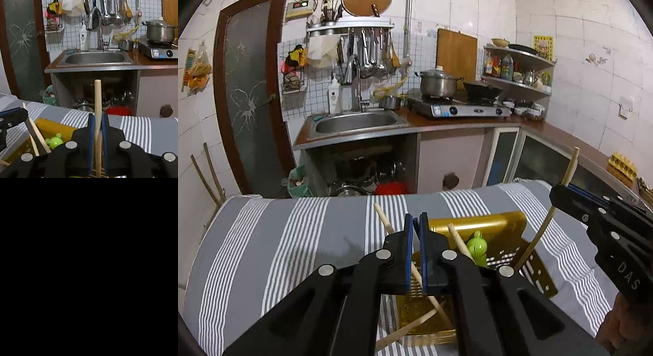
between the spot at pixel (52, 146) and the spot at pixel (170, 57) which is further from camera
the spot at pixel (170, 57)
i need the depth for the spot at pixel (62, 121)
43 centimetres
If I'm looking through this camera, how far away is the spot at pixel (53, 36)?
139 centimetres
Using depth, how far is the spot at pixel (52, 146) from the spot at pixel (122, 16)?
131 centimetres
Is it more than 160 centimetres from the camera to the spot at pixel (148, 68)?
no
